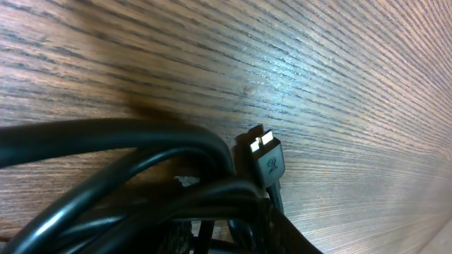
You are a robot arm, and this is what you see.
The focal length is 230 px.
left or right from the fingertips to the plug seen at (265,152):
Right.
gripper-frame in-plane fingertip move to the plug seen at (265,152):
Right by 17 mm; up by 21 mm.
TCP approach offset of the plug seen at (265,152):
10 mm.
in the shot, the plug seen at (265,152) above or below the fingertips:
Above.
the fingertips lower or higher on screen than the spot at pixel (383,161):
Lower.
